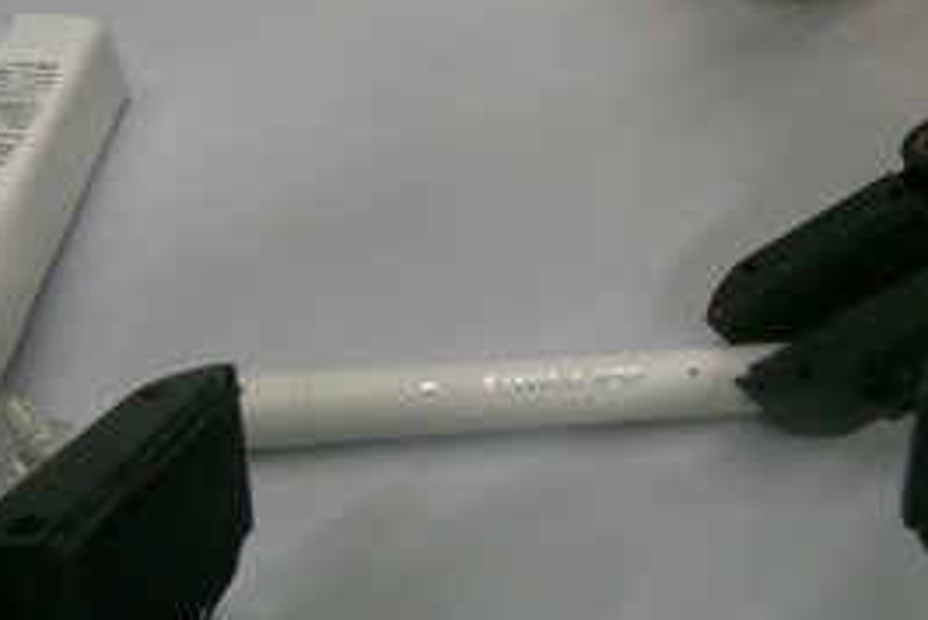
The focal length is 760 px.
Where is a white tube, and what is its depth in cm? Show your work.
Location: (330, 408)
Endpoints: (506, 363), (511, 430)
Apparent size = √((511 - 506)² + (430 - 363)²) = 67 px
Physical size ≈ 1.2 cm
Depth = focal length × physical size / apparent size = 760 × 1.2 / 67 = 13.6 cm
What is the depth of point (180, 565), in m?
0.077
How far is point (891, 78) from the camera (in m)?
0.207
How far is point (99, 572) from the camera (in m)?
0.063
